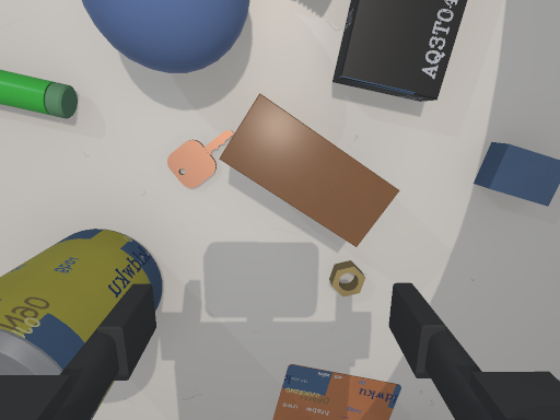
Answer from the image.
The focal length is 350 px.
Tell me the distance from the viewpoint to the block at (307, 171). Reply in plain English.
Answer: The block at (307, 171) sits 6.4 in from the camera.
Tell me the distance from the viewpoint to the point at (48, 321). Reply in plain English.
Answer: The point at (48, 321) sits 5.3 in from the camera.
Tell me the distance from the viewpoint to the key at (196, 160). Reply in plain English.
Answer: The key at (196, 160) sits 8.2 in from the camera.
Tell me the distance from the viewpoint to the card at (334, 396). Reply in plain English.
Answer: The card at (334, 396) sits 10.2 in from the camera.
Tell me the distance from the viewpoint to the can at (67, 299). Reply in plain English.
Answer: The can at (67, 299) sits 5.8 in from the camera.
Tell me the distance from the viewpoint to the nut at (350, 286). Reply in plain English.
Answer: The nut at (350, 286) sits 9.1 in from the camera.
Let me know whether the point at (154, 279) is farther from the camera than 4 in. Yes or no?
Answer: yes
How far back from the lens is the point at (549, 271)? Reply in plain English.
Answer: Looking through the camera, the point at (549, 271) is about 9.3 in away.
